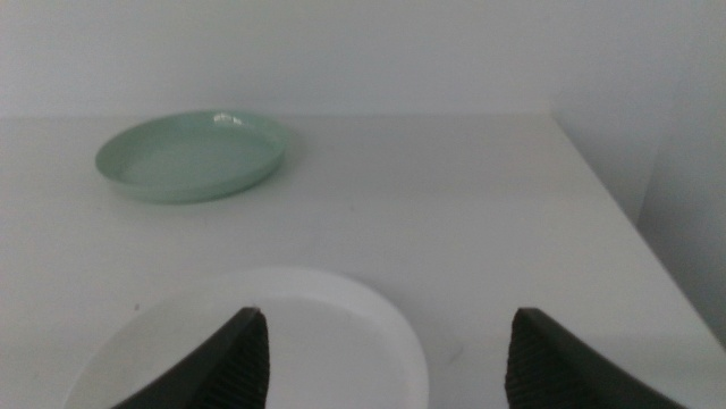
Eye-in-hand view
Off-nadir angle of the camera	59°
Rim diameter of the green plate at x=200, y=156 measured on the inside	17.5 cm
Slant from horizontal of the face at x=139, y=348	27°
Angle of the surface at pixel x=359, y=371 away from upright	89°
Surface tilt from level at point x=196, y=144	1°
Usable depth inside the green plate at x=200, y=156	1.6 cm
